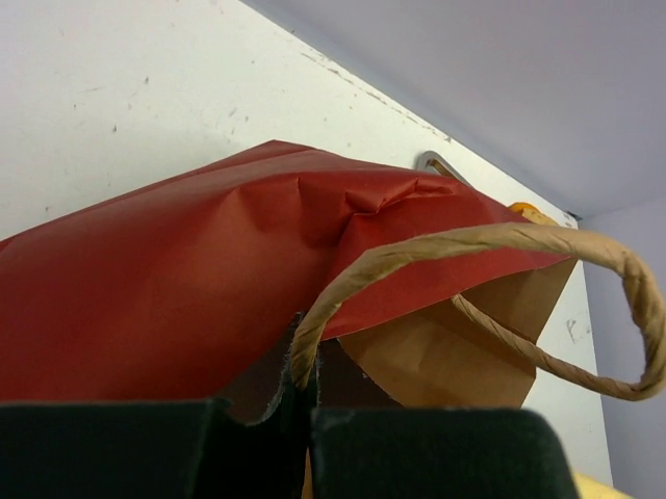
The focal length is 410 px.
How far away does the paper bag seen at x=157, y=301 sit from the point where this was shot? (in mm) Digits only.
157
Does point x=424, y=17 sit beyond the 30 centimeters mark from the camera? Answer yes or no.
Yes
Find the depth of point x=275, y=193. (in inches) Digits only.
6.7
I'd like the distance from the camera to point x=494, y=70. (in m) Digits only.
0.569
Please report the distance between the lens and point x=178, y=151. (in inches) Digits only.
14.8
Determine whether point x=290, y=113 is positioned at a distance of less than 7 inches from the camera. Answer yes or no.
No
